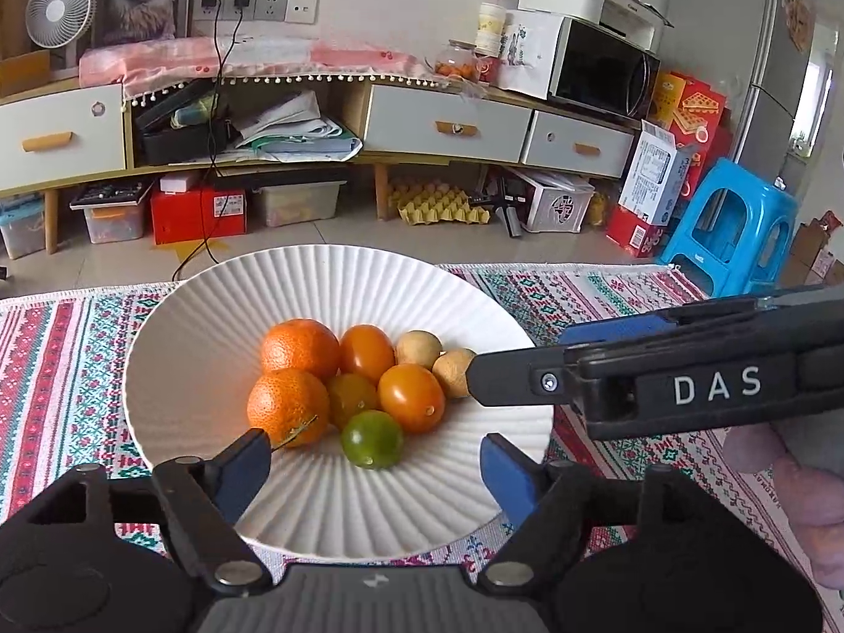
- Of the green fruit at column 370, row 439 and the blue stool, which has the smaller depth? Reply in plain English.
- The green fruit.
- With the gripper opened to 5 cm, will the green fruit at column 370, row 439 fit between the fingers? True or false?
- True
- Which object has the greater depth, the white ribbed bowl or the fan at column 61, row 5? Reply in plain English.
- The farther one is the fan.
